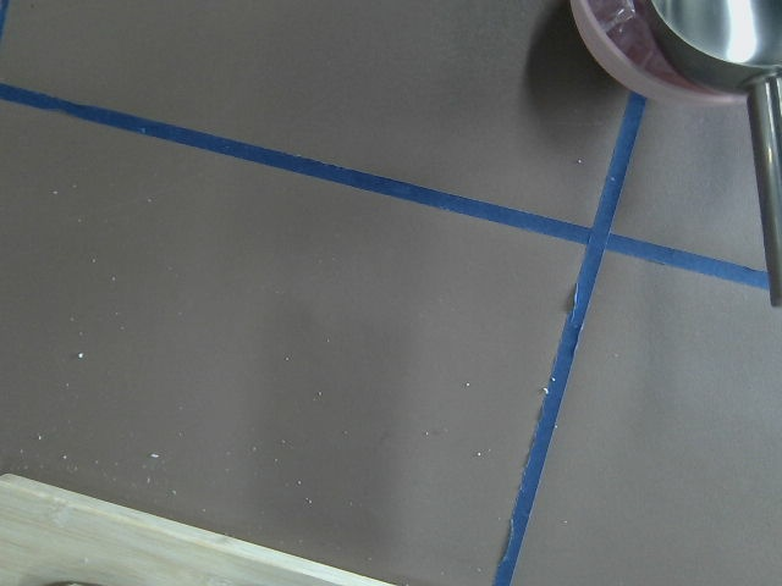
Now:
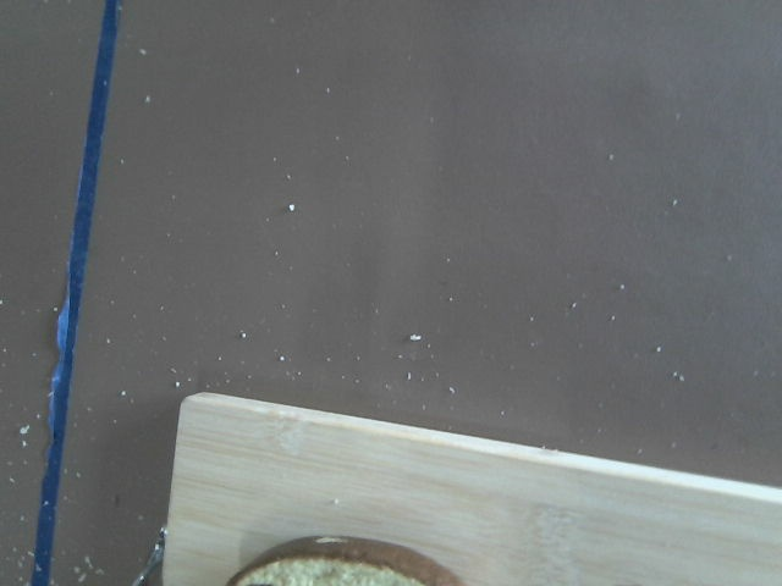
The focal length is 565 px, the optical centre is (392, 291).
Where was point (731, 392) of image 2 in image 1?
[336, 513]
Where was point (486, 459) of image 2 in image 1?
[181, 543]
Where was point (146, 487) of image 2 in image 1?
out of view
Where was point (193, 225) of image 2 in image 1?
[11, 356]
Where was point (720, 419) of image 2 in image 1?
[328, 529]
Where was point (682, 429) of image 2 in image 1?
[306, 532]
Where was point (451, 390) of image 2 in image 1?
[173, 492]
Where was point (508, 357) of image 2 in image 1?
[211, 476]
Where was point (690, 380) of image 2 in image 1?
[315, 503]
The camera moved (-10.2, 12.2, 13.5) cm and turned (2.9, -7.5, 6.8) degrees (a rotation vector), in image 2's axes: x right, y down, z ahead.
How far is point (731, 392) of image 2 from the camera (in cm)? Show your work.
Same point in image 1: (336, 513)
Lens distortion: small
Without the rotation = (336, 513) rotated by (-2.9, 7.5, -6.8) degrees = (439, 547)
Shift in x = 439 − 731 = -292 px
Pixels from centre = 439 − 392 = 47 px
Depth = (focal length × move right − pixels from centre × move ahead) / shift = (565 × (-10.2) − 47 × 13.5) / (-292) = (-5763 − 634.5) / (-292) = -6397.5 / (-292) = 21.9 cm
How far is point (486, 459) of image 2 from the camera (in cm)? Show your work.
Same point in image 1: (181, 543)
Lens distortion: small
Without the rotation = (181, 543) rotated by (-2.9, 7.5, -6.8) degrees = (290, 587)
Shift in x = 290 − 486 = -196 px
Pixels from centre = 290 − 392 = -102 px
Depth = (focal length × move right − pixels from centre × move ahead) / shift = (565 × (-10.2) − (-102) × 13.5) / (-196) = (-5763 − (-1377)) / (-196) = -4386 / (-196) = 22.4 cm
